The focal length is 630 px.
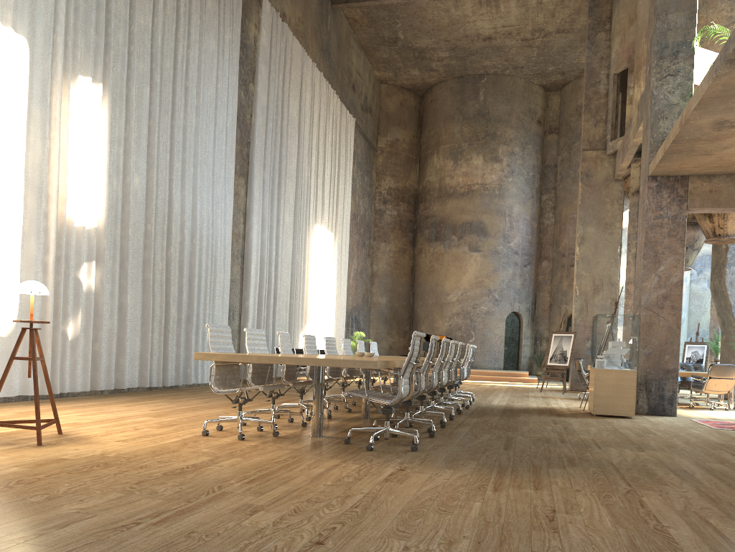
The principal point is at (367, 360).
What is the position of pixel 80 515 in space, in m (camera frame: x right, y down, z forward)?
(-1.35, 0.73, 2.98)

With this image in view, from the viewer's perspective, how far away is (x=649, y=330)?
10.2 metres

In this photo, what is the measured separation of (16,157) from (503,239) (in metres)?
19.2

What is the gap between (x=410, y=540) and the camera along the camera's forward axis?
2805 mm

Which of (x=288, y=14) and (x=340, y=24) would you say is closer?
(x=288, y=14)

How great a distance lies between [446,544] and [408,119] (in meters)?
25.5

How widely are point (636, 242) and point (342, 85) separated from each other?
1044 cm

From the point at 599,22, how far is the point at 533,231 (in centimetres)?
887

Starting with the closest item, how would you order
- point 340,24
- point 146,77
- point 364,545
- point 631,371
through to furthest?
point 364,545, point 631,371, point 146,77, point 340,24

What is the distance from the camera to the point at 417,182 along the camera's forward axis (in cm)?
2649

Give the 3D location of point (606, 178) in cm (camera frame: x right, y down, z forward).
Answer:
(641, -489, 1688)

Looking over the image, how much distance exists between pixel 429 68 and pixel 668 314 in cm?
1726

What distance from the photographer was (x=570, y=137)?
2426cm

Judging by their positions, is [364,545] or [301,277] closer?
[364,545]

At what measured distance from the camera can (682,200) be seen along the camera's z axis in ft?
33.0

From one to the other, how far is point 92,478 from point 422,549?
2.19 m

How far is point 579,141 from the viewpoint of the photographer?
23858 mm

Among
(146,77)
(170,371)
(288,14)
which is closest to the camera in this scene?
(146,77)

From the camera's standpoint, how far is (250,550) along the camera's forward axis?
2571 millimetres

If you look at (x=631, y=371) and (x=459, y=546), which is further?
(x=631, y=371)

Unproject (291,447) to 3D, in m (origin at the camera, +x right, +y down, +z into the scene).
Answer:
(-0.64, 0.72, 5.30)

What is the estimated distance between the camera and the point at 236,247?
1369 cm

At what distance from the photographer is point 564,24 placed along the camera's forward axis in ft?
66.3
